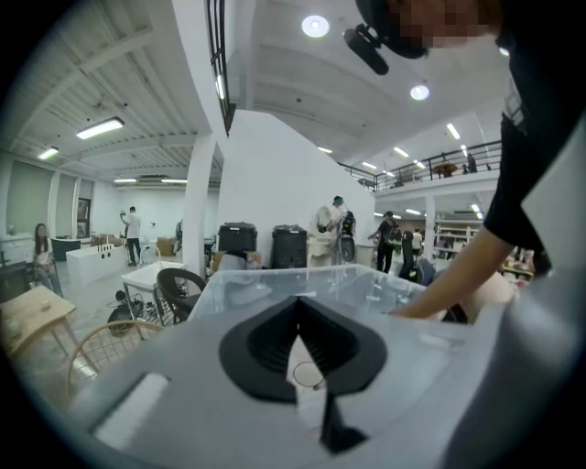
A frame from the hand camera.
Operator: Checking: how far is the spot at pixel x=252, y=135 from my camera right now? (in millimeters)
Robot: 2605 millimeters
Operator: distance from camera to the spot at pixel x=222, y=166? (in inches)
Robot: 106 inches
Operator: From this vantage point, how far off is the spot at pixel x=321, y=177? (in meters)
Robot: 3.19 meters
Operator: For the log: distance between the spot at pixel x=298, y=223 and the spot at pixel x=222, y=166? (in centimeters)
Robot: 211 centimeters
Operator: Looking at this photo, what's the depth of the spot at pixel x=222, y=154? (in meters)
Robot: 2.23 meters
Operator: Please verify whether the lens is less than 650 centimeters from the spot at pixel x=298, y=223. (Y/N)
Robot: Y
